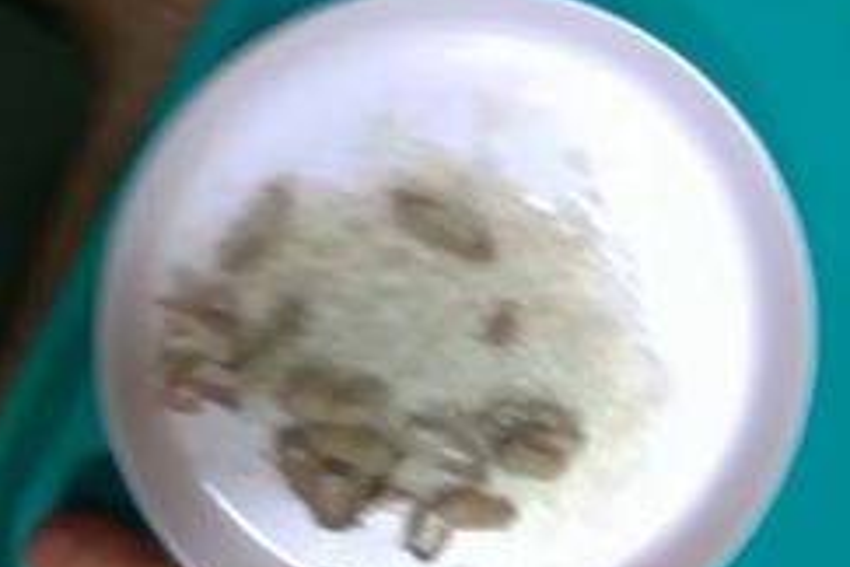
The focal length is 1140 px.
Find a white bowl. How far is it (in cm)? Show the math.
Pixel: (487, 71)
Endpoints: (99, 332), (813, 332)
Apparent span = 813 - 99 = 714 px
Real span ~ 18.7 cm
Depth = focal length * real span / apparent span = 1140 * 18.7 / 714 = 29.9 cm
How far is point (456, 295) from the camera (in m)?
0.299
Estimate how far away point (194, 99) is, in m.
0.279
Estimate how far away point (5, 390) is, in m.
0.311
